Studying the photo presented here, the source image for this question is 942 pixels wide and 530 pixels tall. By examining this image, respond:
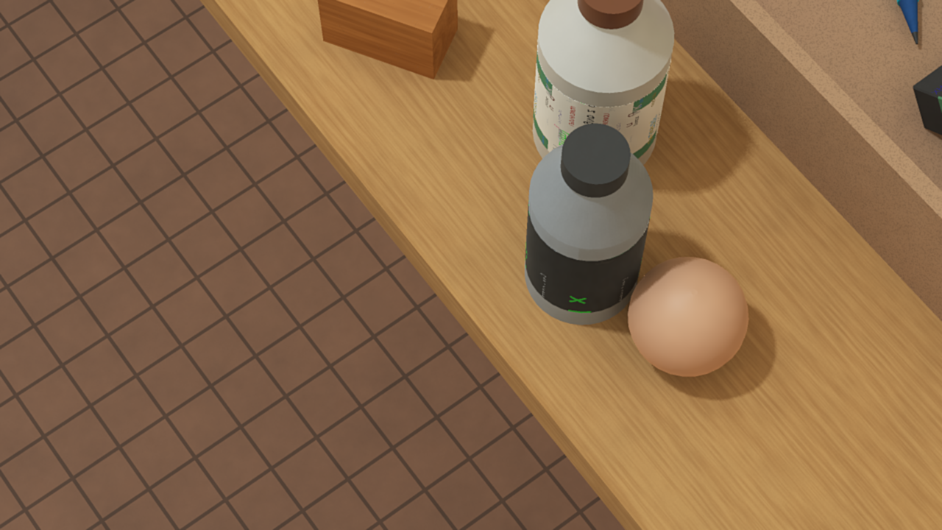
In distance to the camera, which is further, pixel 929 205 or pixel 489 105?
pixel 489 105

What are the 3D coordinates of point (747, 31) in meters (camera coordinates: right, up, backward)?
(0.134, 0.113, -0.915)

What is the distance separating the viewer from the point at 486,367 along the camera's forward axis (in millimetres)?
1845

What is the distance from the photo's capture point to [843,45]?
984mm

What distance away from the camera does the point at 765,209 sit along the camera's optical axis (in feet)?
3.109

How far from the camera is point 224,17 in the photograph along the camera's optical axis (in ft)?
3.296

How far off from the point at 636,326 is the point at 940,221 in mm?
147

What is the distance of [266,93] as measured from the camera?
77.70 inches

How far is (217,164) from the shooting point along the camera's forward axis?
6.360ft

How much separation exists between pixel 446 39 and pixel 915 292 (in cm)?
27.0

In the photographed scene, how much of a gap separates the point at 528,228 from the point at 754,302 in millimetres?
128

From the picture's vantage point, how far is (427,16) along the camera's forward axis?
0.942m

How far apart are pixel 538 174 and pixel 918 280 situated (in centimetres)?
20.4

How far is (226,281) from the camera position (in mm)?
1884

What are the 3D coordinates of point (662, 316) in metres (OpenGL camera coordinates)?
(0.088, -0.024, -0.868)

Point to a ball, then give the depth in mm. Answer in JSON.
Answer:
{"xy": [688, 316], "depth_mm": 864}

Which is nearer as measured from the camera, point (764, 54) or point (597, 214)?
point (597, 214)

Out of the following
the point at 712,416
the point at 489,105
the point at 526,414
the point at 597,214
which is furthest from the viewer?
the point at 526,414
